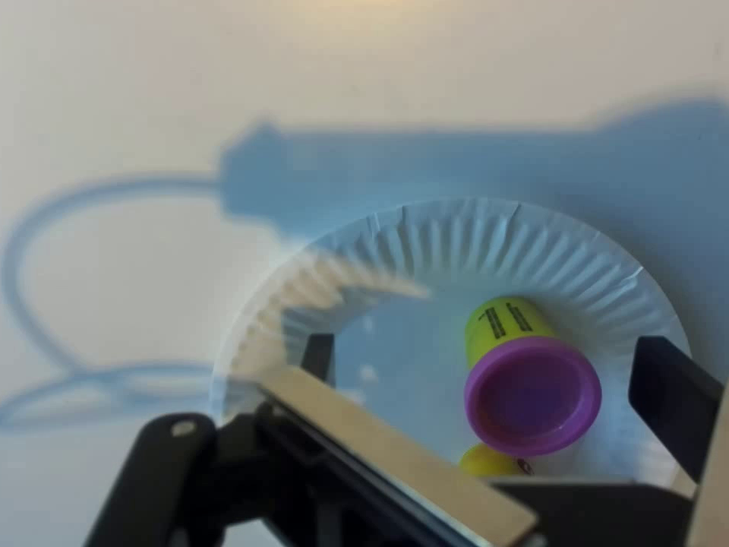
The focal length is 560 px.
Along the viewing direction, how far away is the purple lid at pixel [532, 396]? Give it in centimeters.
21.0
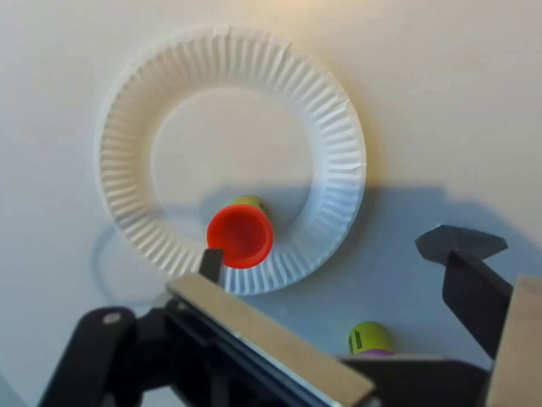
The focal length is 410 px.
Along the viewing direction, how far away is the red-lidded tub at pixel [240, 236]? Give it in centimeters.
31.6
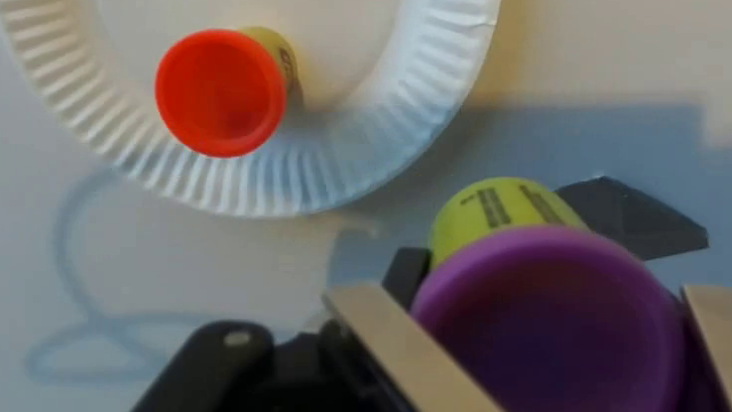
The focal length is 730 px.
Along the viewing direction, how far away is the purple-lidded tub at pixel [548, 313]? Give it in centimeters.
12.7
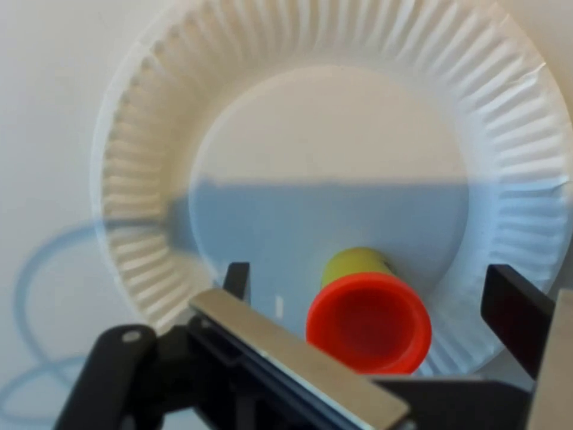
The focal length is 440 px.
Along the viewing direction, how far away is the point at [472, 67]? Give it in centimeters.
18.7
